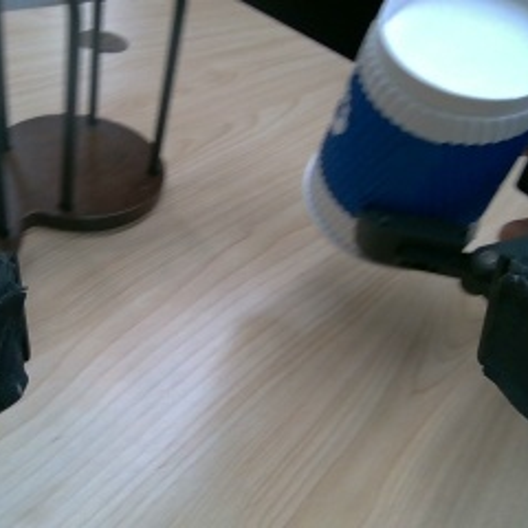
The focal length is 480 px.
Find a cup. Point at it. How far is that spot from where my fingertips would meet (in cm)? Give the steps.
Where the fingertips would meet: pixel (247, 272), depth ≈ 11.2 cm
Cup: pixel (443, 122), depth ≈ 15.3 cm
Ahead = object depth - fingertip depth = 15.3 - 11.2 = 4.1 cm
Right of the fingertips ≈ 6.7 cm
Down from the fingertips ≈ -4.8 cm
Distance = sqrt(ahead^2 + right^2 + down^2) = sqrt(4.1^2 + 6.7^2 + (-4.8)^2) = 9.2 cm
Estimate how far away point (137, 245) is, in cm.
27.3
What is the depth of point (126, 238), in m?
0.275
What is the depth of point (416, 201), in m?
0.178
